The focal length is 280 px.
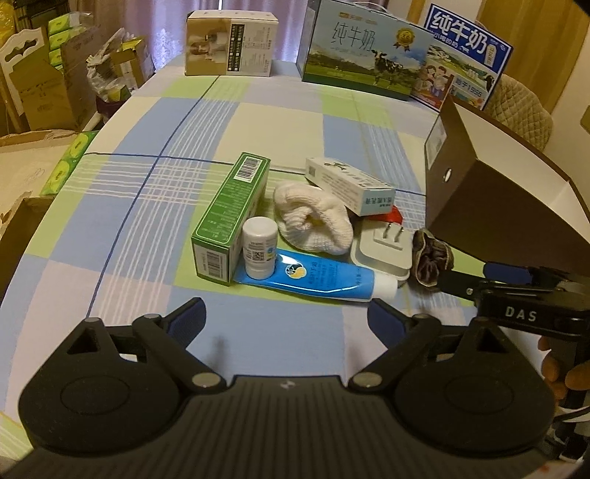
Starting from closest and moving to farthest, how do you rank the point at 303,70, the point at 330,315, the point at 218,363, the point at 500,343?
the point at 500,343, the point at 218,363, the point at 330,315, the point at 303,70

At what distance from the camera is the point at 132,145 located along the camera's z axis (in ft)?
1.063

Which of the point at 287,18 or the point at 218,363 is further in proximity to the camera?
the point at 287,18

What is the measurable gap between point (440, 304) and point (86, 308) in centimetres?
33.9

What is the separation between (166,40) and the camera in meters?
1.132

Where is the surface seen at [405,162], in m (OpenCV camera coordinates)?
(0.187, -0.116, 0.400)

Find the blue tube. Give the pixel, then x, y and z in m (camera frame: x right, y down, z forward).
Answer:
(313,275), at (0.022, 0.035, 0.238)

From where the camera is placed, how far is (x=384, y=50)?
18.54 inches

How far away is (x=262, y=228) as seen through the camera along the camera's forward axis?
0.681 ft

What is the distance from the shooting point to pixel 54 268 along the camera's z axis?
0.198 metres

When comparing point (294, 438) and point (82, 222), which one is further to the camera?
point (82, 222)

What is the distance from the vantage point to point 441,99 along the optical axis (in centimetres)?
56.7

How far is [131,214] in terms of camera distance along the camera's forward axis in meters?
0.256

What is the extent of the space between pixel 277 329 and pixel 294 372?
3.8cm

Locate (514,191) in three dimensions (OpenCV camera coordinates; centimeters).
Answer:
(23.9, -4.6, 21.5)

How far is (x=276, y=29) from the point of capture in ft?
1.413

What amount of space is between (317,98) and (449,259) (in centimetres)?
39.9

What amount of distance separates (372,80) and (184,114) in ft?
1.367
